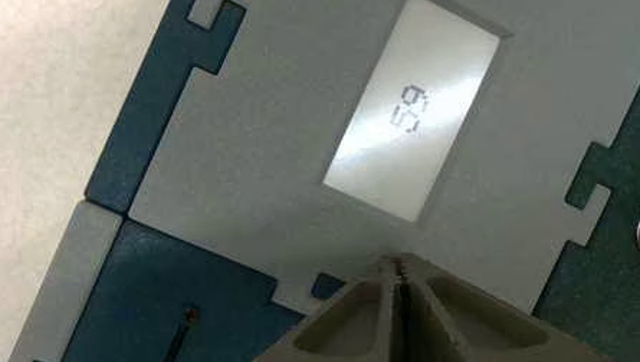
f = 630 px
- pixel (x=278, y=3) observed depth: 0.138 m
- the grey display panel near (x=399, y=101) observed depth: 0.144 m
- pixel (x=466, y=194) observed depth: 0.148 m
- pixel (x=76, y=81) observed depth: 0.136 m
